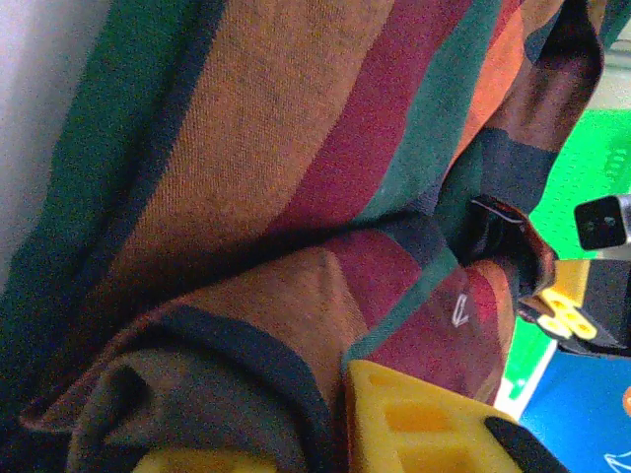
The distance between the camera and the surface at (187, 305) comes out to 0.069 metres.
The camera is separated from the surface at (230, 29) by 0.071 metres.
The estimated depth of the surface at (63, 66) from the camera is 0.067 metres.
